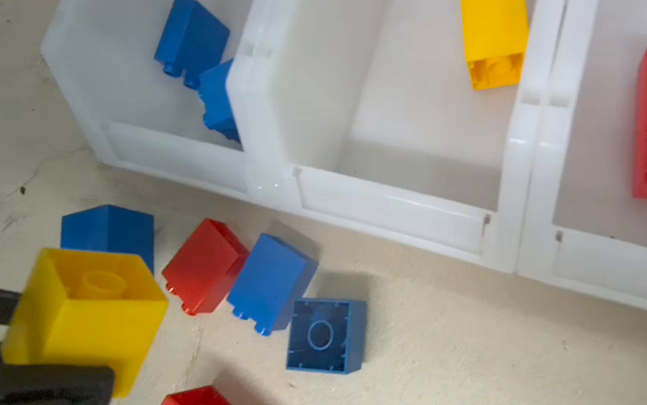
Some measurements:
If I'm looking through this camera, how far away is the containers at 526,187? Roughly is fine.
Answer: 15 cm
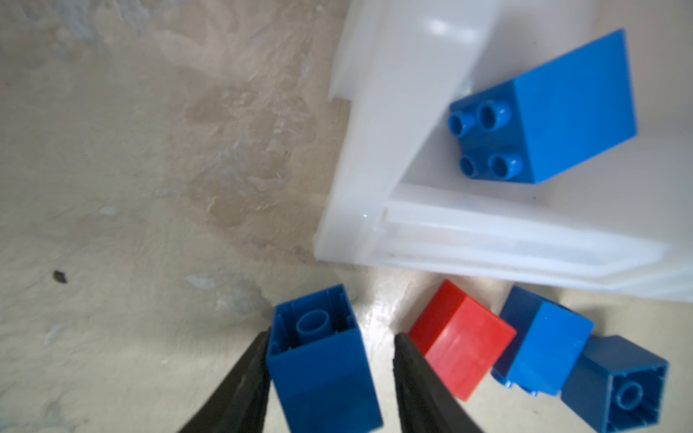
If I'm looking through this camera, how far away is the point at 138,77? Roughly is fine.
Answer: 9 cm
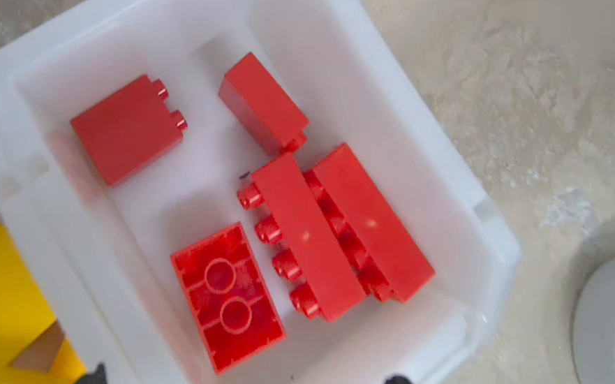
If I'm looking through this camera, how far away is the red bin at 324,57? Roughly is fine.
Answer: 18 cm
